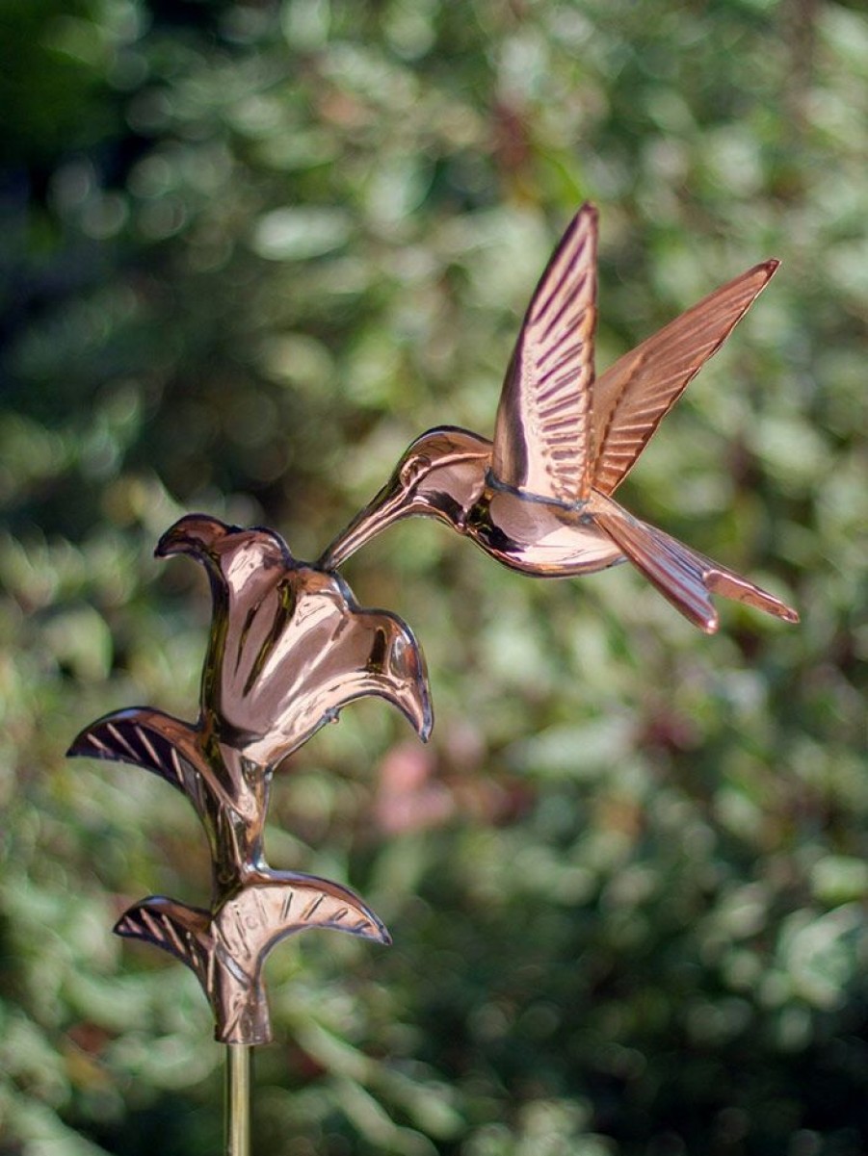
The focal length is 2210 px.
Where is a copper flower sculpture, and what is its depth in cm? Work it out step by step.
Position in the image: (241, 751)
Edges: (218, 1037), (282, 542)
Apparent size = sqrt((282 - 218)**2 + (1037 - 542)**2) = 499 px
Real size ~ 18.5 cm
Depth = focal length * real size / apparent size = 2210 * 18.5 / 499 = 81.9 cm
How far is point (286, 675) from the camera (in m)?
0.81
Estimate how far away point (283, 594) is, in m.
0.81
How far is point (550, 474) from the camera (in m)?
0.76
